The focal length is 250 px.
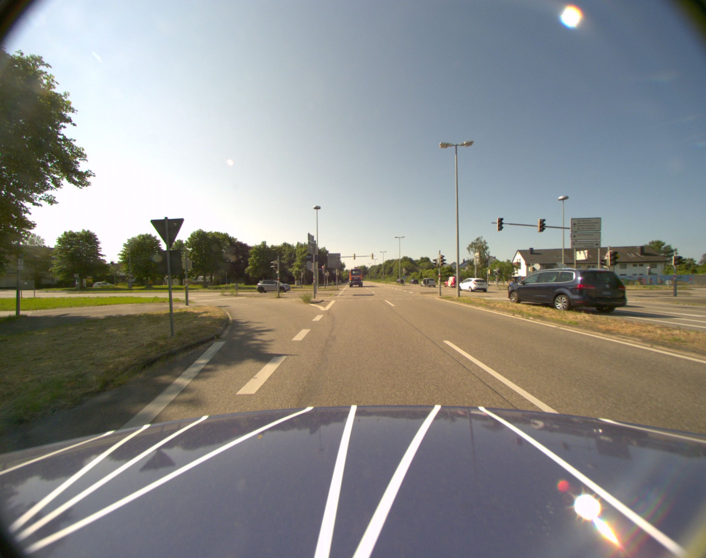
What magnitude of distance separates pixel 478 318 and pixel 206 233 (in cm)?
5550

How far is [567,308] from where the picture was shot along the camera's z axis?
31.1ft

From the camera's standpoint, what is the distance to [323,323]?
30.9 feet

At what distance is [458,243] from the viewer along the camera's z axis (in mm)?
16242

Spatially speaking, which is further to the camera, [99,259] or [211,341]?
[99,259]

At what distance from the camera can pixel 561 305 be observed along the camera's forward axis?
985 cm

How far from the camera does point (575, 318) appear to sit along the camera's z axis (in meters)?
8.11

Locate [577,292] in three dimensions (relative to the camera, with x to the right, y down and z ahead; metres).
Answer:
(8.27, 0.38, 9.19)

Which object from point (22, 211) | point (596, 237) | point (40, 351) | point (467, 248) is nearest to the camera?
point (40, 351)

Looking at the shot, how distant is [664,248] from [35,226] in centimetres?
12835

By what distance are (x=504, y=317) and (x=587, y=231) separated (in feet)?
65.6

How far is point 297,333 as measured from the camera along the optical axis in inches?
306

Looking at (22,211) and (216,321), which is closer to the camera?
(216,321)

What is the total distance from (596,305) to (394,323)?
286 inches

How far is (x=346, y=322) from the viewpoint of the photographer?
373 inches

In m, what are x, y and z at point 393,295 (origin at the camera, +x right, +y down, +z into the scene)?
(3.50, 1.23, 22.22)

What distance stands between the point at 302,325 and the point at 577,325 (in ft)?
28.0

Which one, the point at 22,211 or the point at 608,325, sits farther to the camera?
the point at 22,211

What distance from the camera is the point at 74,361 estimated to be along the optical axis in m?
4.97

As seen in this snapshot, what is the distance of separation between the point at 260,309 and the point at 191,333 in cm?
696

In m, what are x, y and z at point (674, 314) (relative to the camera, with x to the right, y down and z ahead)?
(13.17, 1.36, 10.19)

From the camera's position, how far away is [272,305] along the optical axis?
54.2 feet

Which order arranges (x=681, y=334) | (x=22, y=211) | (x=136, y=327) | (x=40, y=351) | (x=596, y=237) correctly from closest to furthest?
(x=40, y=351) < (x=681, y=334) < (x=136, y=327) < (x=22, y=211) < (x=596, y=237)
